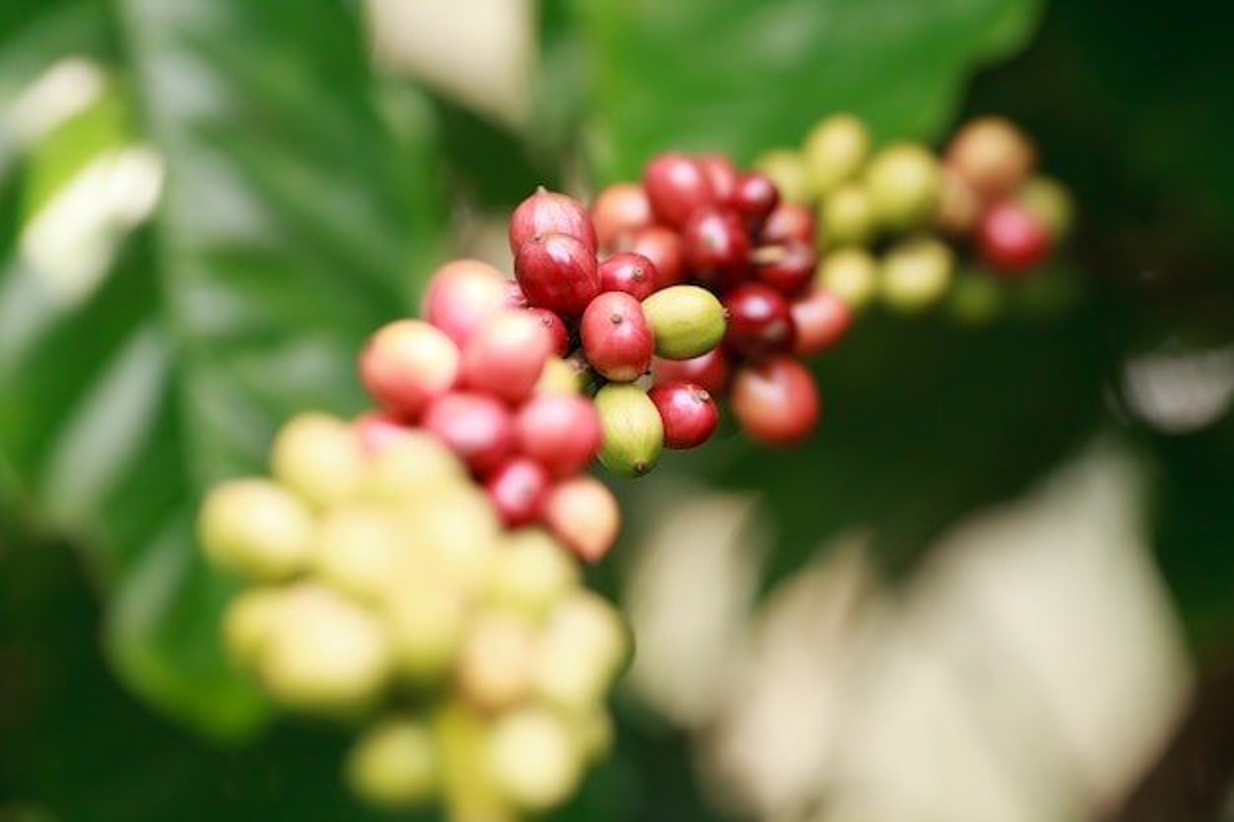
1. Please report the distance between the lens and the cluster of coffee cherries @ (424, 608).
approximately 0.253 m
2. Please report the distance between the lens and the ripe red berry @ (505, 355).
approximately 0.287 m
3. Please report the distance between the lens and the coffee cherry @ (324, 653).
approximately 0.248 m
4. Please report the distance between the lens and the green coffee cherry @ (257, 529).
approximately 0.273 m
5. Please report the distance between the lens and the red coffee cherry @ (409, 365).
approximately 0.295 m
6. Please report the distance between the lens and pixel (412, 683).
approximately 0.256 m
